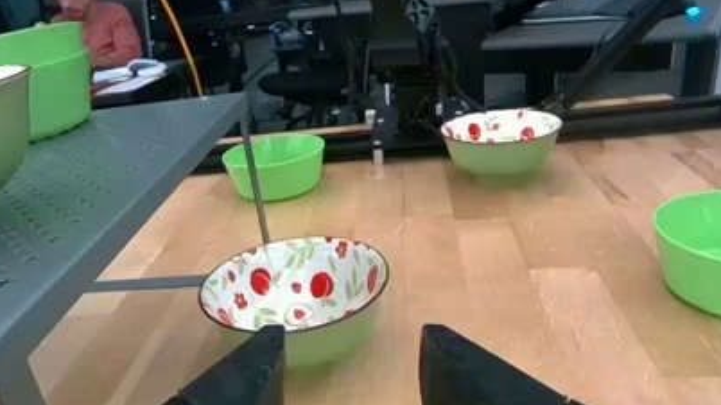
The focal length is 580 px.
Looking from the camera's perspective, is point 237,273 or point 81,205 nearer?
point 81,205

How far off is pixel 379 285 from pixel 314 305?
0.07 metres

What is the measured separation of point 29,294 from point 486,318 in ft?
1.01

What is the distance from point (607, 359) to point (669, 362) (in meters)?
0.03

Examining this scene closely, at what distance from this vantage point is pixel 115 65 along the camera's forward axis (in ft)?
6.71

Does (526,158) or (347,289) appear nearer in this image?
(347,289)

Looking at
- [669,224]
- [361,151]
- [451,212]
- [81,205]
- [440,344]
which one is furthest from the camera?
[361,151]

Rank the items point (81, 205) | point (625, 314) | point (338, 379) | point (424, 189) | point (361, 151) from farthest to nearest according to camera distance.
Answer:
point (361, 151) → point (424, 189) → point (625, 314) → point (338, 379) → point (81, 205)

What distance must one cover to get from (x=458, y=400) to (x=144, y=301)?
43.7 cm

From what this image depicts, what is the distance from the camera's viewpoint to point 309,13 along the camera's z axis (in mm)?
1227

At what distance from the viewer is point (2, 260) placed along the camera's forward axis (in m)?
0.19

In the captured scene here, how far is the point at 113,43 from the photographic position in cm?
203.6

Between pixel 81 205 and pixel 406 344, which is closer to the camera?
pixel 81 205

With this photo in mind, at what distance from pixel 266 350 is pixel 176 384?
0.31m

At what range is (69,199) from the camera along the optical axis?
0.820 feet

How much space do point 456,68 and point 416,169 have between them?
132mm

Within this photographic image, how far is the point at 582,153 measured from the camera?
702 mm

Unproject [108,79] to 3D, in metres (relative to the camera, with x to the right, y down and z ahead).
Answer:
(-0.821, -0.401, 1.853)

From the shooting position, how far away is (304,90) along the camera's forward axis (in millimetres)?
2372

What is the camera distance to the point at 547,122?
64.2 centimetres

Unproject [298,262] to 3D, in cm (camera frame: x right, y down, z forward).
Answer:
(-4.6, 4.4, 42.2)

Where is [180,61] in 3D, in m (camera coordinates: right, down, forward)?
(-0.650, -0.505, 2.078)

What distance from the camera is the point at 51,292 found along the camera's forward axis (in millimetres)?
170
